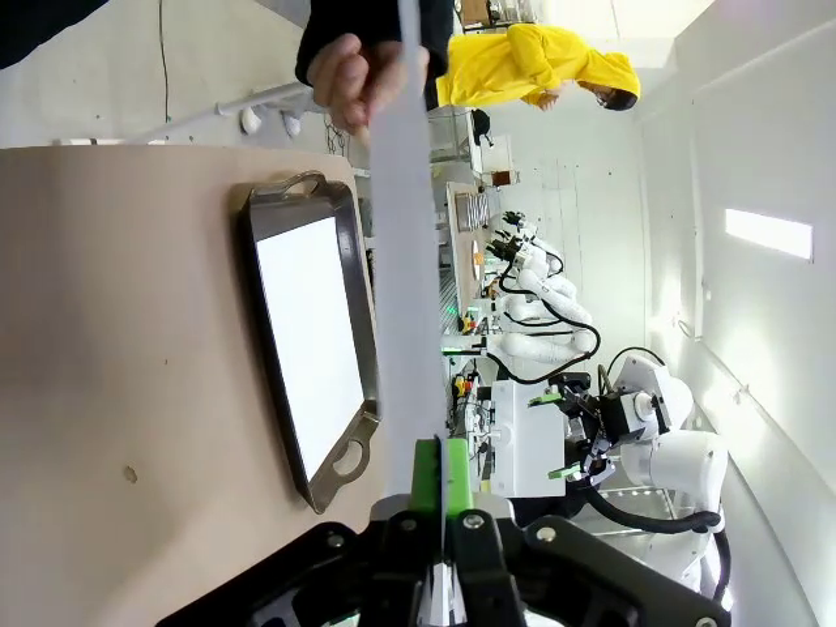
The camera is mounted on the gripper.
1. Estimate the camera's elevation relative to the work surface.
around 283 mm
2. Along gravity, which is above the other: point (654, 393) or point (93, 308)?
point (654, 393)
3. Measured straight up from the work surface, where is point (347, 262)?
around 16 mm
